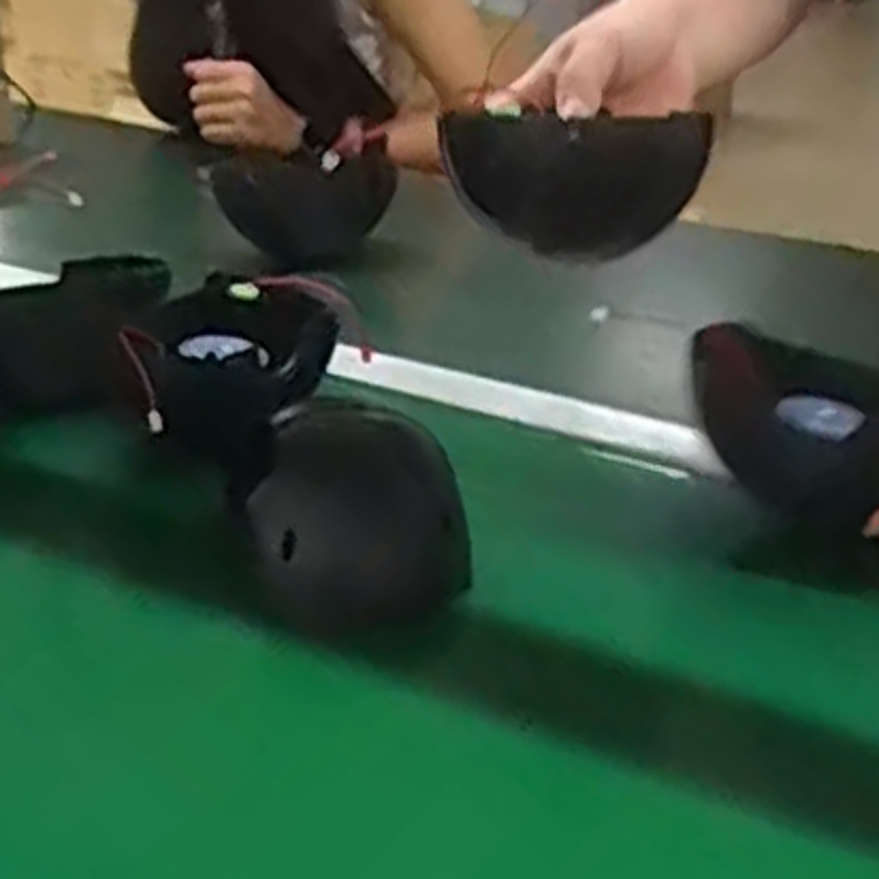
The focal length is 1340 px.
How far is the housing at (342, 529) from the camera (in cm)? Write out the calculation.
Opposite edges: (348, 398), (348, 634)
Physical size ~ 9.8 cm
Size in the image = 634 - 398 = 236 px
Distance from the camera = focal length * physical size / size in the image = 1340 * 9.8 / 236 = 55.6 cm
